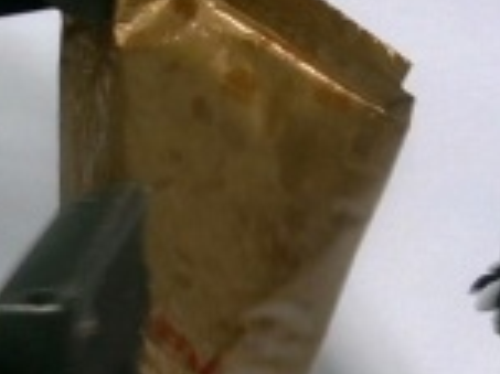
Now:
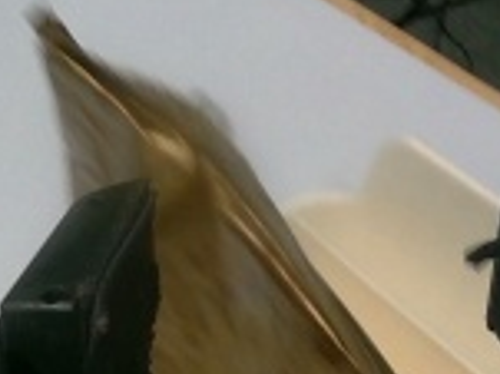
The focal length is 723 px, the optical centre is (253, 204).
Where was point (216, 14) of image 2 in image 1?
out of view
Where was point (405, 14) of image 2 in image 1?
out of view
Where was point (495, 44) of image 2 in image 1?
out of view
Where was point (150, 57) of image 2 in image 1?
out of view
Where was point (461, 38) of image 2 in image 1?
out of view
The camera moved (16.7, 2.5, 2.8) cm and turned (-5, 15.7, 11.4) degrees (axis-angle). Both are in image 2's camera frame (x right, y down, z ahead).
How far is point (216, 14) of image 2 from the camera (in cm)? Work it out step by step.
In image 1: out of view, so can't triangulate
Depth ≈ 46.6 cm
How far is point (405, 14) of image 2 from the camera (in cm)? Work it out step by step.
In image 1: out of view, so can't triangulate
Depth ≈ 165.4 cm
